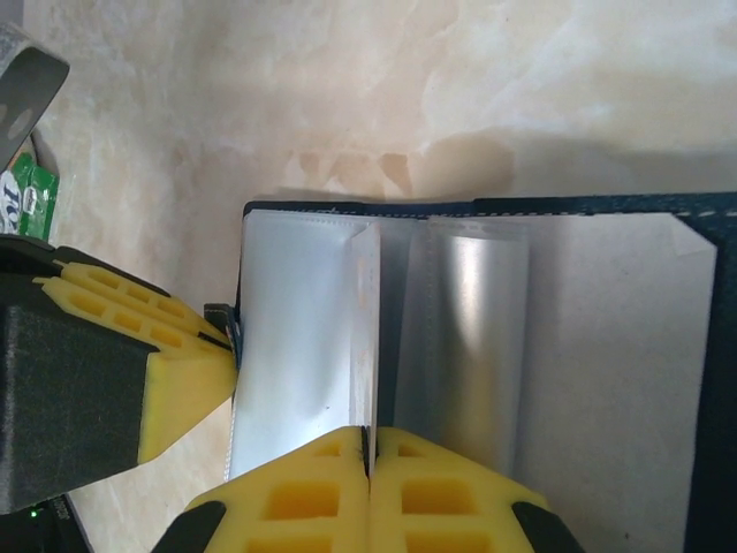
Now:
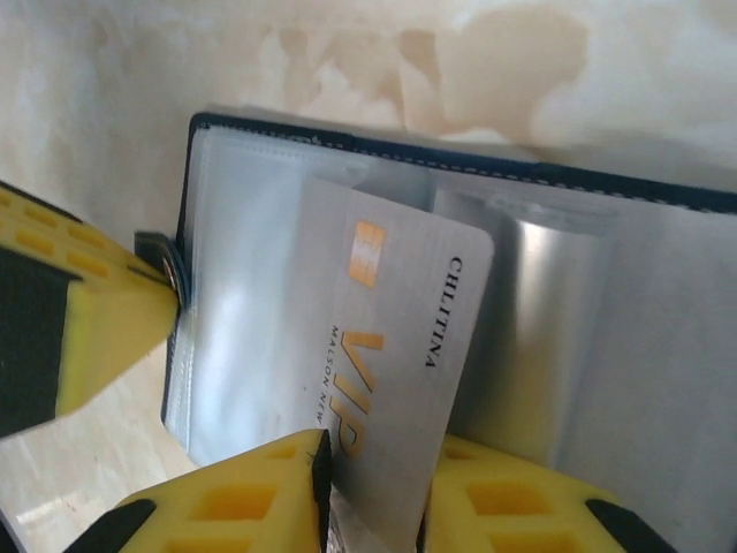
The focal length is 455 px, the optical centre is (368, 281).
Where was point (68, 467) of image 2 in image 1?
[145, 512]
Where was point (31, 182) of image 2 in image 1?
[127, 270]
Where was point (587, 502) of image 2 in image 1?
on the gripper
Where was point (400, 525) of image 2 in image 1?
out of view
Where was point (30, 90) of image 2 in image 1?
[129, 199]
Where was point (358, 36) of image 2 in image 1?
[353, 157]
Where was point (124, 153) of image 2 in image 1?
[192, 247]
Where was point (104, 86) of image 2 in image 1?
[179, 196]
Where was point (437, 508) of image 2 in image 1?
on the gripper
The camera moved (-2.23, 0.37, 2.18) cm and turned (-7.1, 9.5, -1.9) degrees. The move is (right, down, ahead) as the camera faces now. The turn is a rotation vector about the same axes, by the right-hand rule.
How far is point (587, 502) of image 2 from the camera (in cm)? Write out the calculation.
Same point in image 1: it moves with the camera, so can't triangulate
Depth by eye ≈ 6.2 cm
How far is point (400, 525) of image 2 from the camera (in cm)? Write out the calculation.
Same point in image 1: out of view, so can't triangulate
Depth by eye ≈ 7.7 cm
